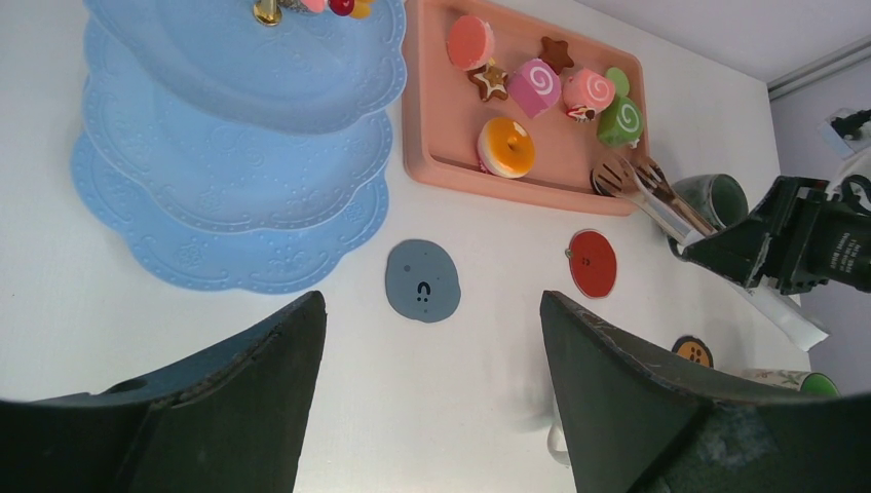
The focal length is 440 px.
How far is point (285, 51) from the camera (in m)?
0.232
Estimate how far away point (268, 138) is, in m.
0.314
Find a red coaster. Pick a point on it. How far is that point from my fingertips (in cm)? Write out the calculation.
Where the fingertips would meet: at (433, 300), depth ≈ 14.9 cm
Red coaster: at (591, 256), depth ≈ 56.4 cm
Ahead = object depth − fingertip depth = 56.4 − 14.9 = 41.5 cm
Right of the fingertips ≈ 19.8 cm
Down from the fingertips ≈ -0.7 cm
Distance = √(ahead² + right² + down²) = √(41.5² + 19.8² + (-0.7)²) = 46.0 cm
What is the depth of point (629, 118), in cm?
56.9
